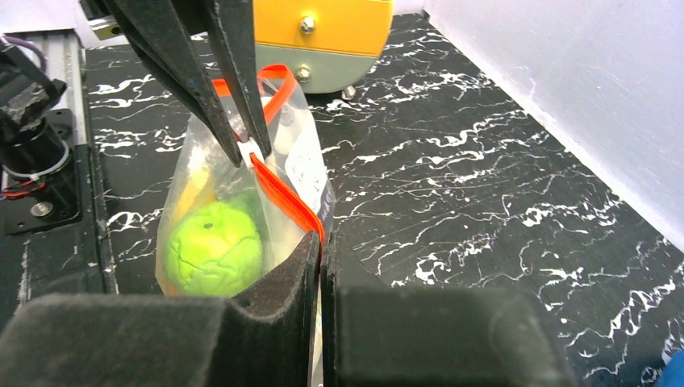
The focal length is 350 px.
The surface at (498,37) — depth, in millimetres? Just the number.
702
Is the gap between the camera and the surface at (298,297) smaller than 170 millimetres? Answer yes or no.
yes
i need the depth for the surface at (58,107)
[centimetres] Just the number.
50.0
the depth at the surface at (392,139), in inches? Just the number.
21.8
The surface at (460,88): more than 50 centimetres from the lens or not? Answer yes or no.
yes
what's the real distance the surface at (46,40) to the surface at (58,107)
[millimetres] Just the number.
180
